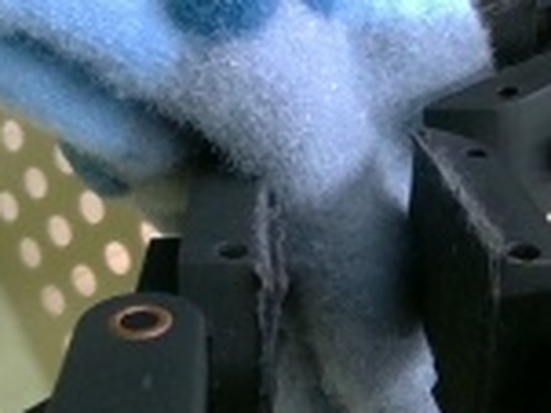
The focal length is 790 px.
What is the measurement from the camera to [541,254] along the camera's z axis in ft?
0.225

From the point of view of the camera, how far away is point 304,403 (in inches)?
4.04

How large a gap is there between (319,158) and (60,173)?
141mm

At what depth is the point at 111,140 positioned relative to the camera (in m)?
0.091

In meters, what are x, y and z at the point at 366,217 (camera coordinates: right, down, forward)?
(0.011, 0.001, 0.095)

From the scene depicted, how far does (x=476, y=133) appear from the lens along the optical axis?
10.3 cm

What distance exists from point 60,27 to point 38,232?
0.153 metres

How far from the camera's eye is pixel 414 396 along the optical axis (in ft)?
0.323

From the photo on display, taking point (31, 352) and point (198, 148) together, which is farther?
point (31, 352)

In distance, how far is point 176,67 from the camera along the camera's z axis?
8.6 centimetres

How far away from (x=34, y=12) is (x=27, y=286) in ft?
0.546

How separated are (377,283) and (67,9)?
0.047m

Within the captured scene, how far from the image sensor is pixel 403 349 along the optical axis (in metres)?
0.097

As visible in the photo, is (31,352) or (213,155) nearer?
(213,155)

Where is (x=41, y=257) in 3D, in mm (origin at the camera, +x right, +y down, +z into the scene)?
(-67, 14, 228)

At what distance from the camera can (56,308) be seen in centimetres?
22.9

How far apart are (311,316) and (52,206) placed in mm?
141

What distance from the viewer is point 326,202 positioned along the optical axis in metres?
0.092

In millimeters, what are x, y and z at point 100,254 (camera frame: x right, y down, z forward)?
(-47, 12, 215)

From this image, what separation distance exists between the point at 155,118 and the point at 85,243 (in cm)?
13.3
